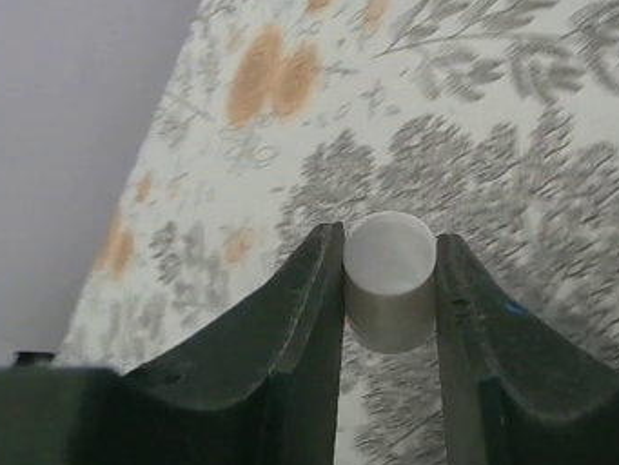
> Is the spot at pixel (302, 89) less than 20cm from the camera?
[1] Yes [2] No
[2] No
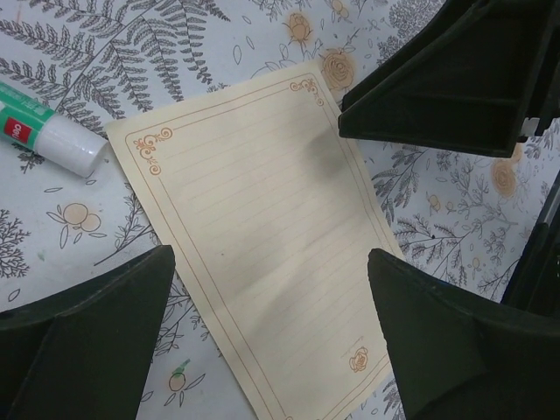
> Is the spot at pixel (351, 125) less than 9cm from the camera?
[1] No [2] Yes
[1] No
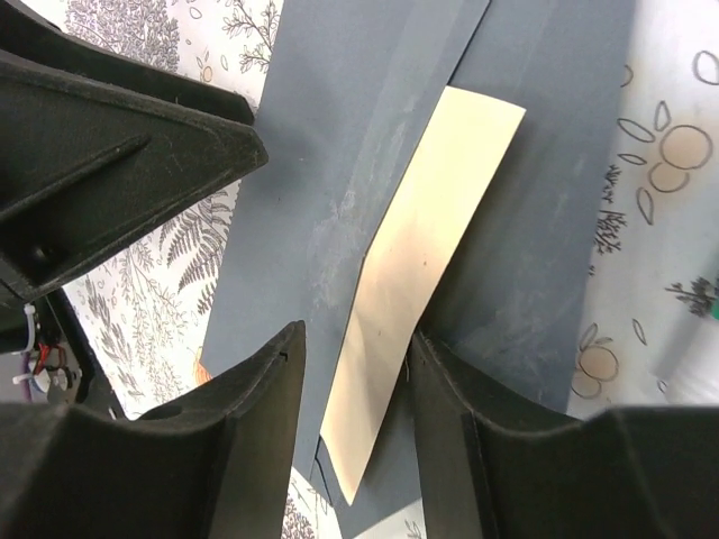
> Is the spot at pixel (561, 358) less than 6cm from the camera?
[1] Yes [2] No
[2] No
